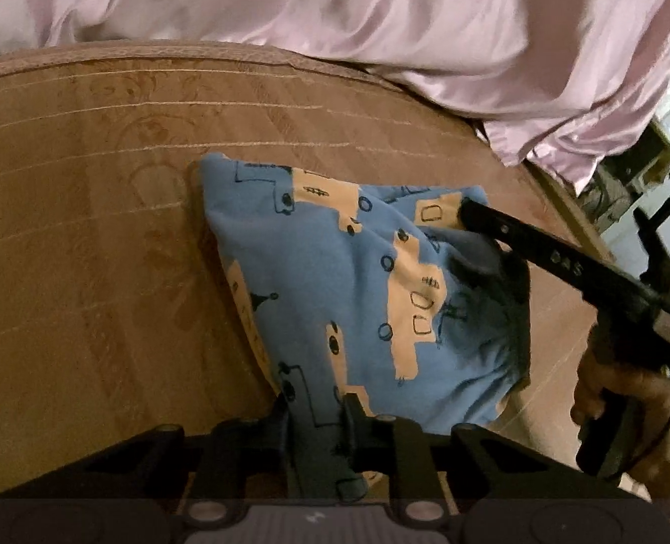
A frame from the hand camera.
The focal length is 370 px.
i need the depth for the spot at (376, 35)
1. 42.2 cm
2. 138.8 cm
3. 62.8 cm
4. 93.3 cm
1
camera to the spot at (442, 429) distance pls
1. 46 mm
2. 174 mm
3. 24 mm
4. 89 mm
2
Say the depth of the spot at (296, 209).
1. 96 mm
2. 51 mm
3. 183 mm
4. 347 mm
3
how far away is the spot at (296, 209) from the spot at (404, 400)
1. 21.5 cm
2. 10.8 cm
2
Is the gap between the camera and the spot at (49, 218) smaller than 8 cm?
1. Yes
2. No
2
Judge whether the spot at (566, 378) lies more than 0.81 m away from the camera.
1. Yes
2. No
2
